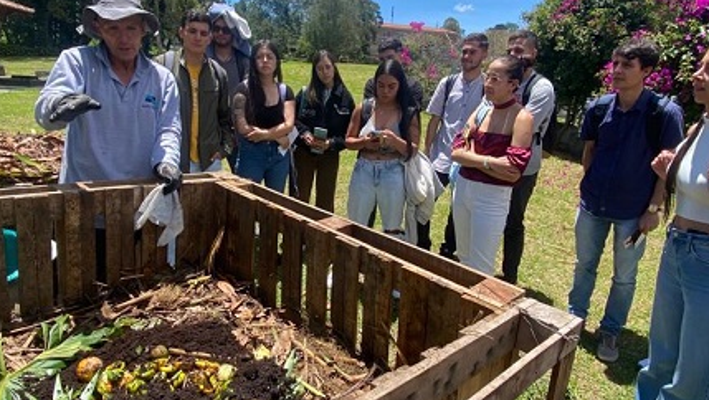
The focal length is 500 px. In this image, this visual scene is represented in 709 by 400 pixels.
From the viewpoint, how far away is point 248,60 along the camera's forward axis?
15.9 ft

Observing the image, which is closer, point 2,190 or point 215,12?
point 2,190

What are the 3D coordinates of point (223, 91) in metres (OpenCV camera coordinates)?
(-1.08, -0.90, 4.04)

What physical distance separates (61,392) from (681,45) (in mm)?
9316

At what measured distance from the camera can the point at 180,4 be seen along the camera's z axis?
129ft

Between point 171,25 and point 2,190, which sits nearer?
point 2,190

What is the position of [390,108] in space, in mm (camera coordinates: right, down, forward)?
(305, -781, 4180)

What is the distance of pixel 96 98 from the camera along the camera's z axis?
269 cm

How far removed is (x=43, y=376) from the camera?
220 centimetres

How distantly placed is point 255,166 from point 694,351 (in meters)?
3.36

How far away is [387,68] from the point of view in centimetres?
406

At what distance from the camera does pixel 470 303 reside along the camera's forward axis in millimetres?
1907

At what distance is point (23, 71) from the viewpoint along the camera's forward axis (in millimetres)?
23747

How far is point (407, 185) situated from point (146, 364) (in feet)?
8.18

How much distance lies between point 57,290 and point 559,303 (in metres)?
4.02

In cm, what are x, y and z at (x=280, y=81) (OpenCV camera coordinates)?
(-70, -112, 462)

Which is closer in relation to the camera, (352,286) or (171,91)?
(352,286)

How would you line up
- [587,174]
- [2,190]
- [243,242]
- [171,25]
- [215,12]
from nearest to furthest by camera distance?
[2,190], [243,242], [587,174], [215,12], [171,25]

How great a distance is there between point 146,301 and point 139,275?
0.59ft

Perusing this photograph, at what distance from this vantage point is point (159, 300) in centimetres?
291

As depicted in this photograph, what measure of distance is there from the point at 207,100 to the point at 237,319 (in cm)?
186

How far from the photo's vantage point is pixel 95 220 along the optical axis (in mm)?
2747

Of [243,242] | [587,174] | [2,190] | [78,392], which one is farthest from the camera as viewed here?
[587,174]
